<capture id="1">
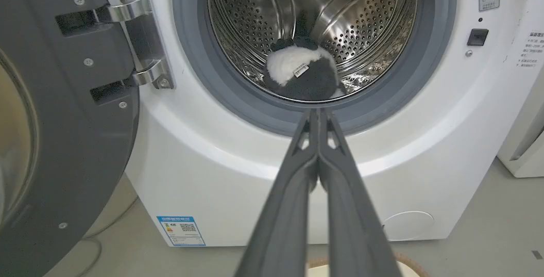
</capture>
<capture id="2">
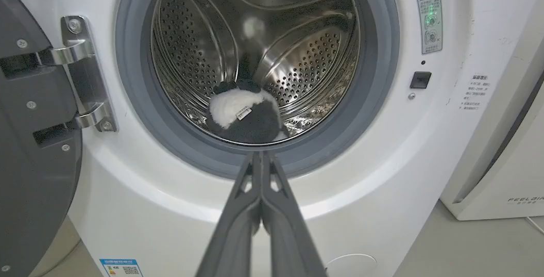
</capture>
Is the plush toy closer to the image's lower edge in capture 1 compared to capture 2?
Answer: no
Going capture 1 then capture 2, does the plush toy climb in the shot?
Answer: no
